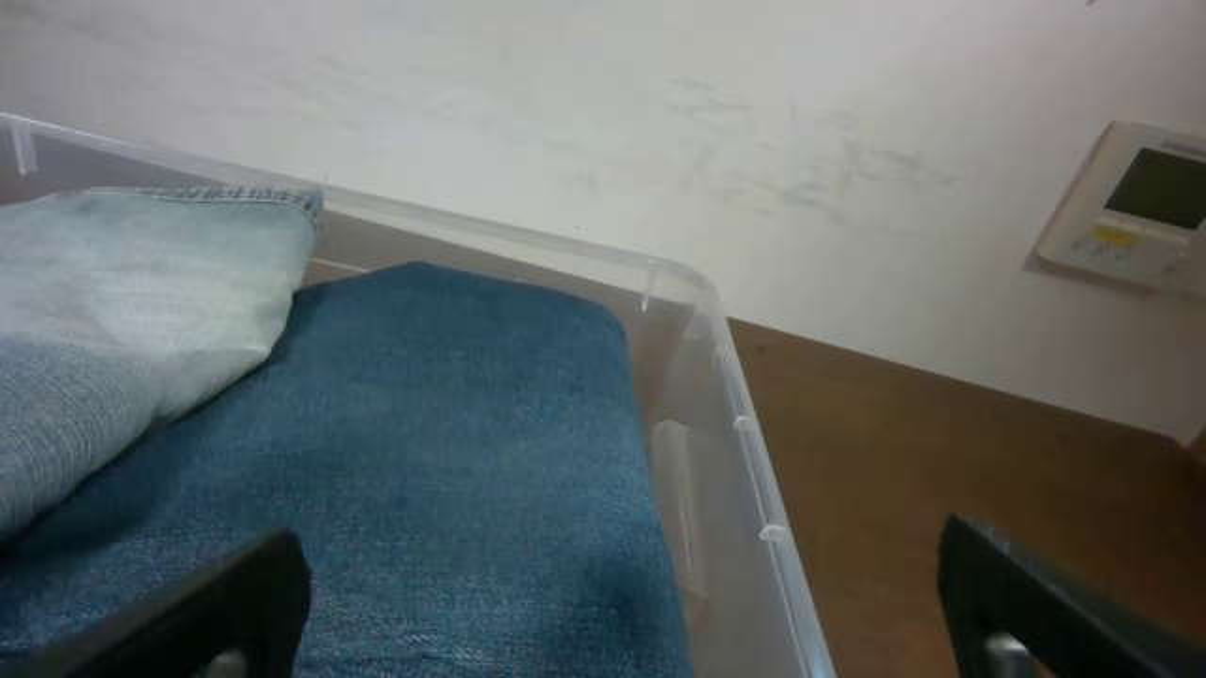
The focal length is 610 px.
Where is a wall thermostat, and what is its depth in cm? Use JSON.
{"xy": [1124, 234], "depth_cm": 55.8}
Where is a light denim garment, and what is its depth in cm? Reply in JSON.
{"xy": [153, 274], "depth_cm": 24.2}
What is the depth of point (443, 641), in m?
0.14
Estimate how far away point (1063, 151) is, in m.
0.54
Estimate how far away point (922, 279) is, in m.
0.60
